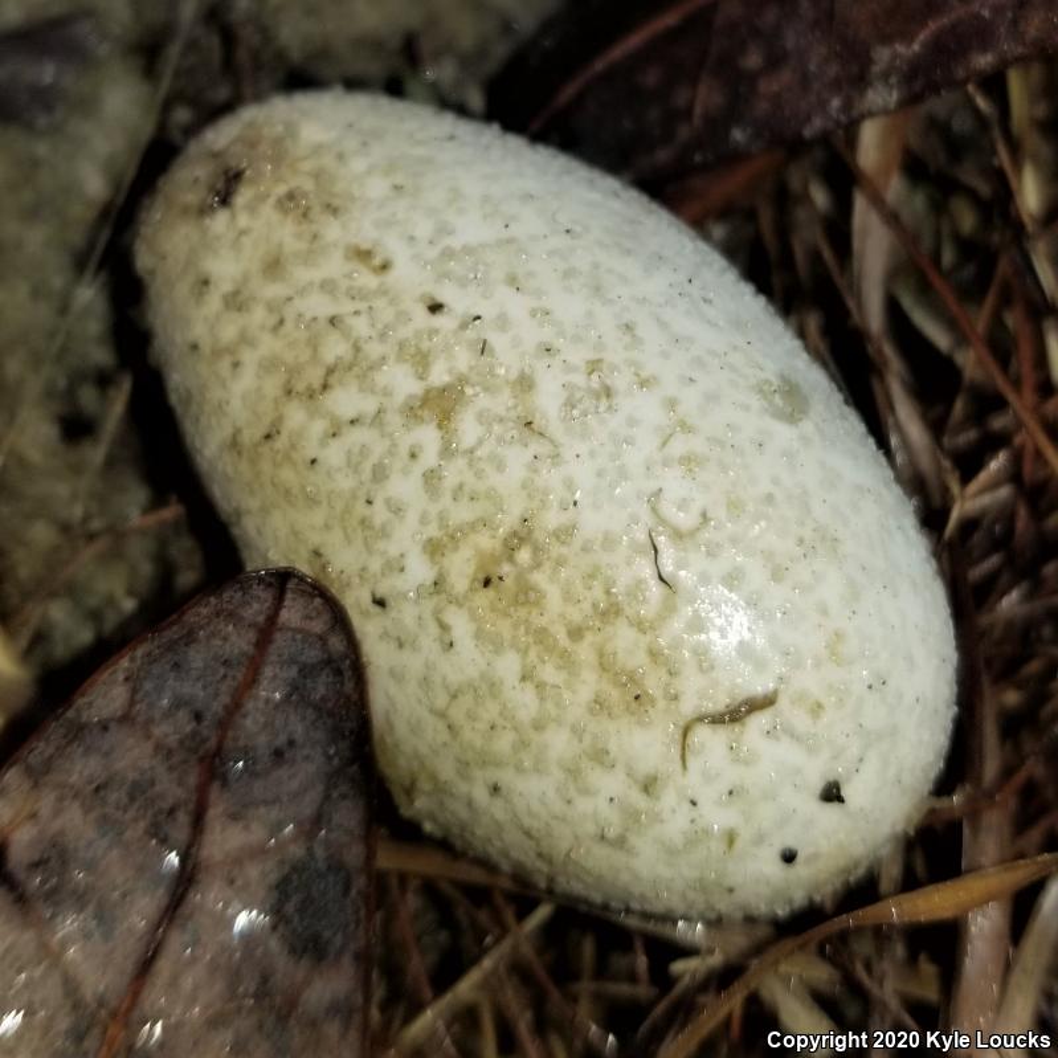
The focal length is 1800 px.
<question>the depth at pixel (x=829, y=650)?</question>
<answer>5.6 cm.</answer>
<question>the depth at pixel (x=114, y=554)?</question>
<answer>6.9 cm.</answer>
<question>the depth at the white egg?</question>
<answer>5.5 cm.</answer>
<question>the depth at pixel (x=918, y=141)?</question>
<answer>7.3 cm.</answer>
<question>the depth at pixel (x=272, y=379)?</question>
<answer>5.8 cm.</answer>
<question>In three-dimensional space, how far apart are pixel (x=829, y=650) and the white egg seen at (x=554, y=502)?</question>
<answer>1.0 cm.</answer>
